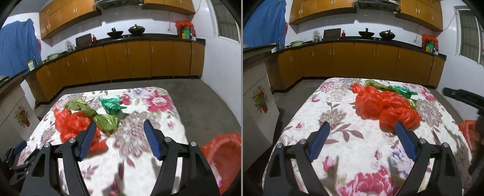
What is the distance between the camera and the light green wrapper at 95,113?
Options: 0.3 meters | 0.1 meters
0.3 meters

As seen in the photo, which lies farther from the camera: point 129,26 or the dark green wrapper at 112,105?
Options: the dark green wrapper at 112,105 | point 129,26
point 129,26

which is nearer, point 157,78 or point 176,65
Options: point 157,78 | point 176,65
point 176,65

